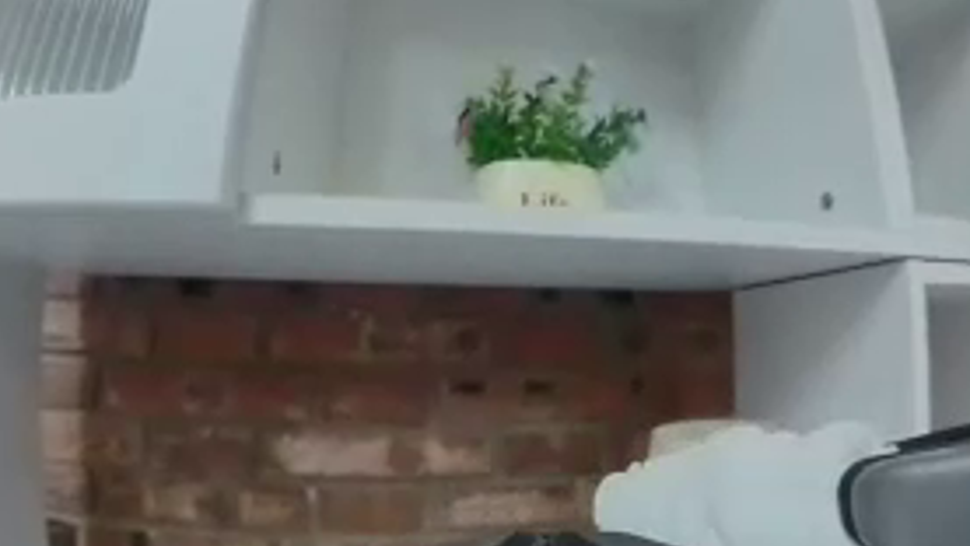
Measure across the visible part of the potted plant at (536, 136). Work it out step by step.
Actual size ≈ 16.3 cm
Endpoints: (460, 136), (639, 136)
Apparent size = 639 − 460 = 179 px
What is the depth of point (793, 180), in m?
0.417
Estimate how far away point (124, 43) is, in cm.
21.6
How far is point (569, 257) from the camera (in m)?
0.332
